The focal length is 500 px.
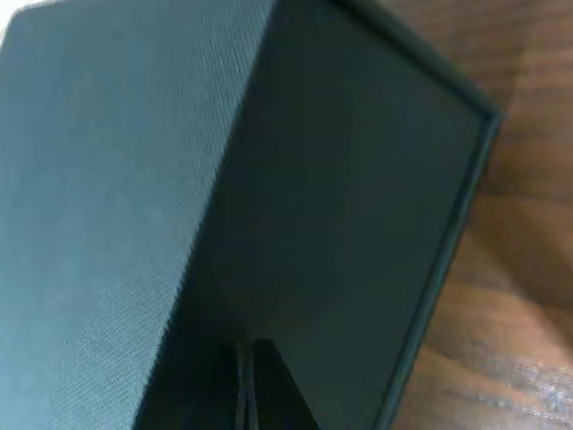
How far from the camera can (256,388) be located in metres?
0.073

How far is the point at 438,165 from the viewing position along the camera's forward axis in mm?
123

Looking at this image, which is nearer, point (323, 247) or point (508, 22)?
point (323, 247)

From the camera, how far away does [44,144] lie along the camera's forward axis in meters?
0.141

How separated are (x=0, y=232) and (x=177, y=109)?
9.8cm

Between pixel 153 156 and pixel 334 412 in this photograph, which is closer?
pixel 153 156

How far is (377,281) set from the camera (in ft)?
0.390

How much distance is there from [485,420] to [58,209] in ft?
0.387

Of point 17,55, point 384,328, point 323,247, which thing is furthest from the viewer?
point 17,55

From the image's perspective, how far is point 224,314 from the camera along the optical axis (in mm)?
90

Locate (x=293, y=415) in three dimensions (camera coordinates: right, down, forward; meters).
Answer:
(0.001, 0.026, 0.065)

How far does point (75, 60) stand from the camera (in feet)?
0.447

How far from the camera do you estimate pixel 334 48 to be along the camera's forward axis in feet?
0.296

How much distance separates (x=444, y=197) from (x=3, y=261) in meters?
0.128

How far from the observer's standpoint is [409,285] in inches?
5.08

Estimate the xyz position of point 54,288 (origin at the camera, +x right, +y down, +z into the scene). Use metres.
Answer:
(-0.056, 0.018, 0.114)

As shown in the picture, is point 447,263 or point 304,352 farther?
point 447,263

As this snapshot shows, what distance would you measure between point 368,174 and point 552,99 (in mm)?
59

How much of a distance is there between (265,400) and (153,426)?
29mm

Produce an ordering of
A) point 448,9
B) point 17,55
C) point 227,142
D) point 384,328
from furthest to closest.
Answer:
point 17,55 → point 448,9 → point 384,328 → point 227,142

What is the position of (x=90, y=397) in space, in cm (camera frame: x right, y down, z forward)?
(-3.8, 3.5, 9.3)

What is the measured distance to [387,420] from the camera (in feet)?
0.452

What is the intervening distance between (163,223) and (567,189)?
9.6 centimetres
